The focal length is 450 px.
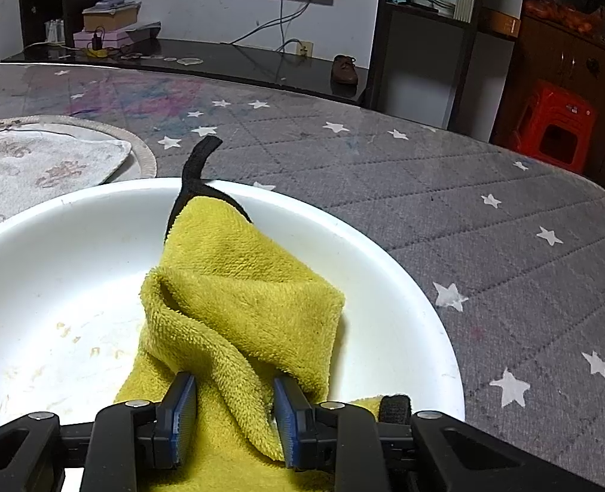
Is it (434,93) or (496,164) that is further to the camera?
(434,93)

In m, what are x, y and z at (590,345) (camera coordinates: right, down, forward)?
(0.189, 0.059, 0.239)

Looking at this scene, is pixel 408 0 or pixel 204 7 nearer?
pixel 408 0

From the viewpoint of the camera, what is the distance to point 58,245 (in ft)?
0.672

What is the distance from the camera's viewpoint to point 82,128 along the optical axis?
38.8cm

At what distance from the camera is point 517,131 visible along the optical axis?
1.932 meters

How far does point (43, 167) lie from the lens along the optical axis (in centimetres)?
32.5

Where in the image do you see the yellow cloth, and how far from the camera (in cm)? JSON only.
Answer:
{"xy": [241, 297], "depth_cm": 15.0}

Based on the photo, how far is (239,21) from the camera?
221.2 centimetres

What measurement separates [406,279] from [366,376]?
4.7 centimetres

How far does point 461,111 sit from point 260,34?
111.7cm

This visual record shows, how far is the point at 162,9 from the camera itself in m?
2.258

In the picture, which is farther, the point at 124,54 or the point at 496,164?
the point at 124,54

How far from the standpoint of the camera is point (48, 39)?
220.6 cm

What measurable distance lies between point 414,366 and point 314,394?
46 millimetres

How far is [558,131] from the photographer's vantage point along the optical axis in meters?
1.735

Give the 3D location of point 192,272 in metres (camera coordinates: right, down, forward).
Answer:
(-0.038, 0.009, 0.152)

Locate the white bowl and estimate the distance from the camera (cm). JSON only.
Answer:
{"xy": [9, 297], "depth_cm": 18.0}

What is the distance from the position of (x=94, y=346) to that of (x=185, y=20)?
100.22 inches
